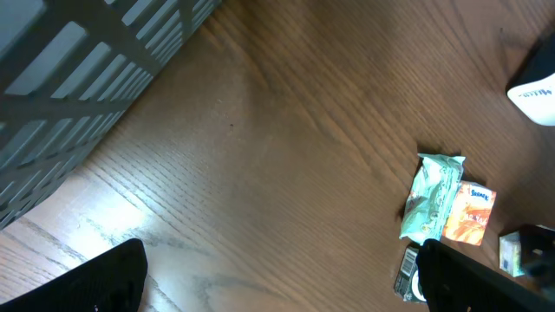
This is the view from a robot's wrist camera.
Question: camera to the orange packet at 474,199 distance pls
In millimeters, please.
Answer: It's roughly 348 millimeters from the lens.

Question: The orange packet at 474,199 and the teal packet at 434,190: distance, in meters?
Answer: My estimate is 0.064 meters.

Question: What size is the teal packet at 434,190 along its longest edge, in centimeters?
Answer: That's around 10.9 centimeters.

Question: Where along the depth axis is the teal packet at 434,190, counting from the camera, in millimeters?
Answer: About 331 millimeters from the camera.

